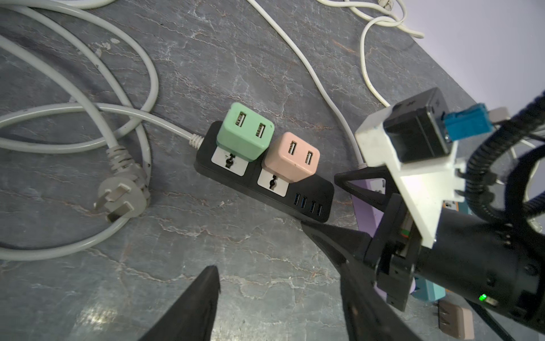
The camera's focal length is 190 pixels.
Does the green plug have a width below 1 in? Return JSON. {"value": false}
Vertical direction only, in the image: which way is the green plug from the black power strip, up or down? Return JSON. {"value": "up"}
